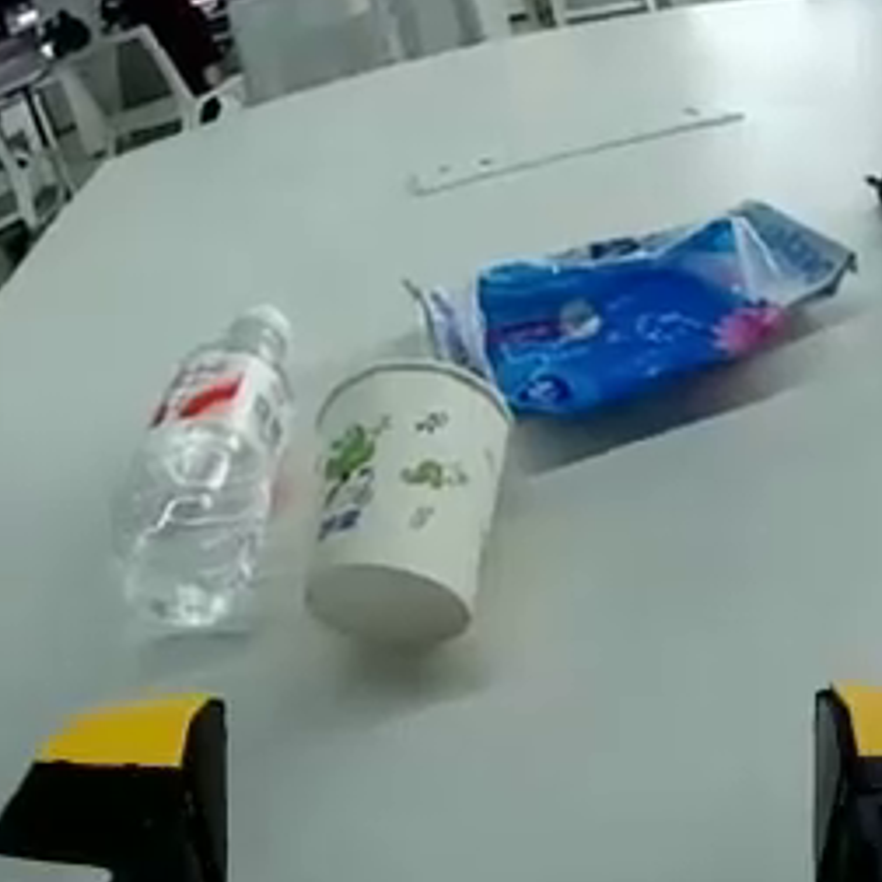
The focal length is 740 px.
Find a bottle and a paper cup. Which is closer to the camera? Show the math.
Bottle: at (197, 488), depth ≈ 23.8 cm
Paper cup: at (414, 435), depth ≈ 21.3 cm
Compare the depths: 21.3 < 23.8
Answer: paper cup
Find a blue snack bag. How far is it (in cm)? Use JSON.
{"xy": [593, 323], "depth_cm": 29.0}
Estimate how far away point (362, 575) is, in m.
0.190
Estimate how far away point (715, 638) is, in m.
0.191
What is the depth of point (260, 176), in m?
0.638
